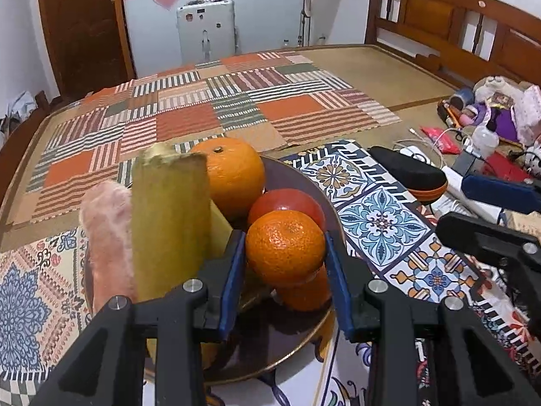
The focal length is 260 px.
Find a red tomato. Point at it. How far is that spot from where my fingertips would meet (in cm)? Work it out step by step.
Where the fingertips would meet: pixel (286, 239), depth ~ 13.1 cm
Red tomato: pixel (278, 199), depth ~ 15.4 cm
Forward = object depth - fingertip depth = 15.4 - 13.1 = 2.3 cm
Right of the fingertips ~ -0.5 cm
Down from the fingertips ~ -1.9 cm
Total distance = sqrt(forward**2 + right**2 + down**2) = sqrt(2.3**2 + (-0.5)**2 + (-1.9)**2) = 3.0 cm
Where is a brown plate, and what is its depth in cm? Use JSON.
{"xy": [269, 331], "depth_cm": 12.6}
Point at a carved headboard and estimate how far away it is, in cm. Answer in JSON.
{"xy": [434, 15], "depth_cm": 97.0}
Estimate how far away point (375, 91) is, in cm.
87.4
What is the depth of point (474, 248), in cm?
8.9
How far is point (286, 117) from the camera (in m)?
0.706
